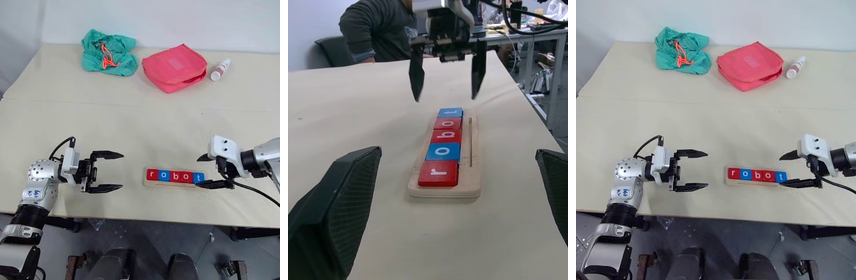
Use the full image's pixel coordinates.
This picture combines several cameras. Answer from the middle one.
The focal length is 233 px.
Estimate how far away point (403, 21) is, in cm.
108.0
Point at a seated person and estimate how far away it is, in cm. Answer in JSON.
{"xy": [378, 29], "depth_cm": 103.1}
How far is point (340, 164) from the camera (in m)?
0.076
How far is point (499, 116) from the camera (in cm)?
30.8
